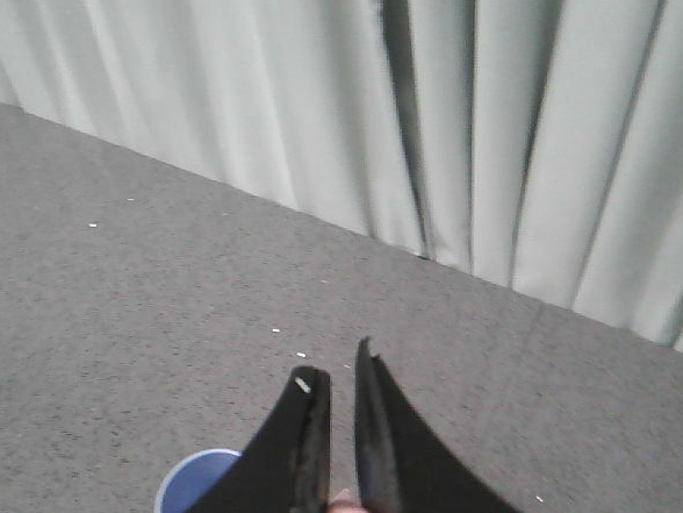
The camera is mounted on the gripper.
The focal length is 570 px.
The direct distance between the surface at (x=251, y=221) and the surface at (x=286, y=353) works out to 242 mm.
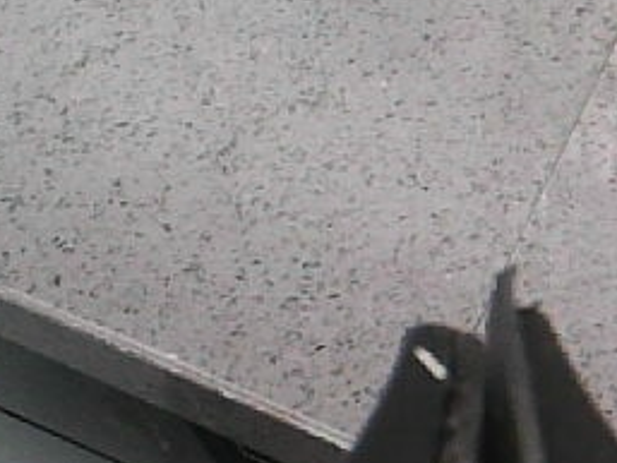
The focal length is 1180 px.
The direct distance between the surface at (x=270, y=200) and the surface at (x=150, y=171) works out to 41 mm.
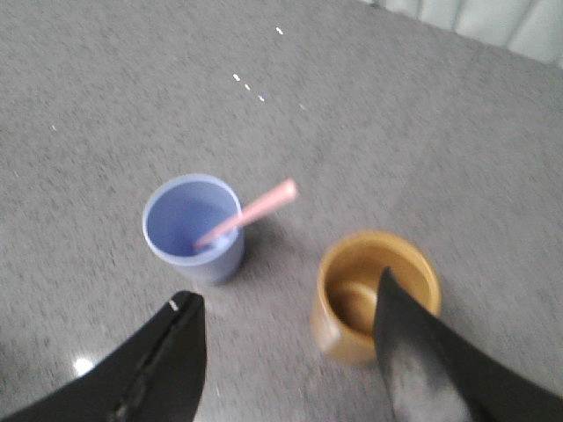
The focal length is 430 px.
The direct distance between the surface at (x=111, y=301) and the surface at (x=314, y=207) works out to 224 mm.
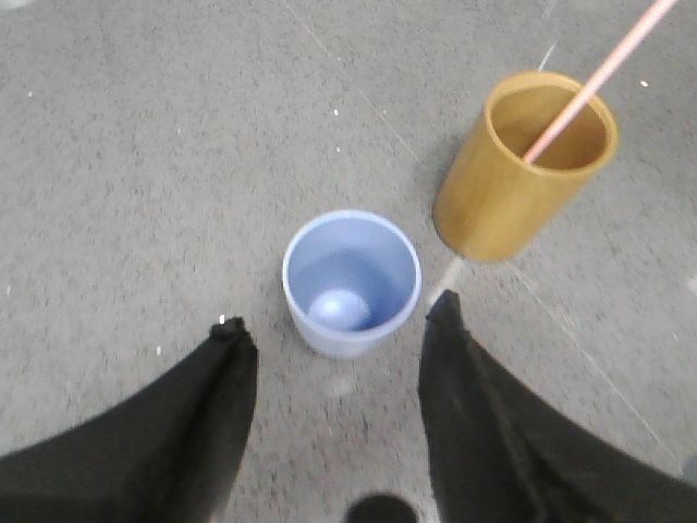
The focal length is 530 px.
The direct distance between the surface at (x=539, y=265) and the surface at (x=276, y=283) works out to 209 mm.
